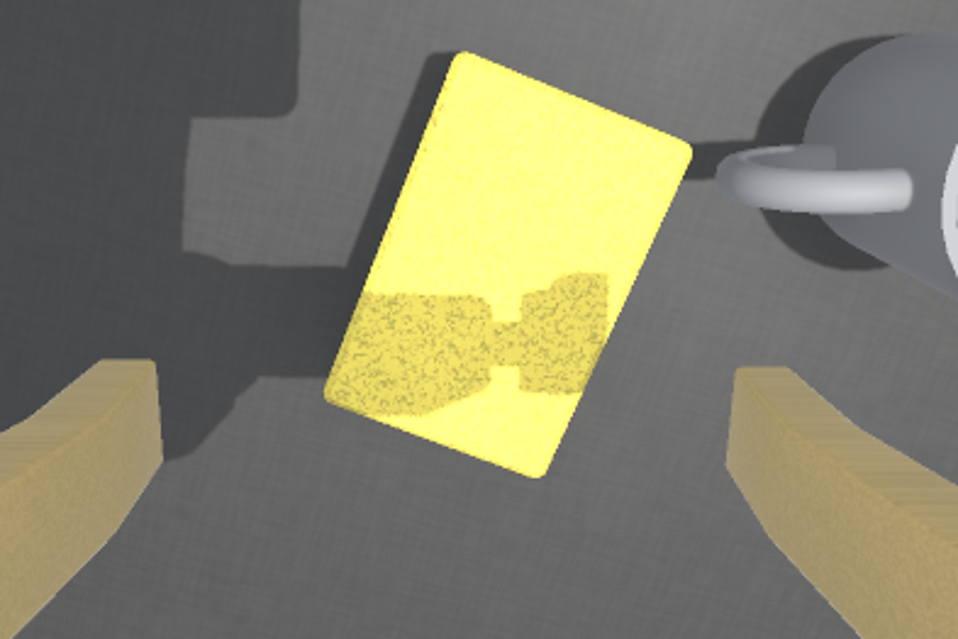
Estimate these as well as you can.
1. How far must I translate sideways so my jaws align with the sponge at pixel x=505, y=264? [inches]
right by 0.6 in
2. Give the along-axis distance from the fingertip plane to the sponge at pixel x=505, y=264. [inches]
approx. 3.1 in
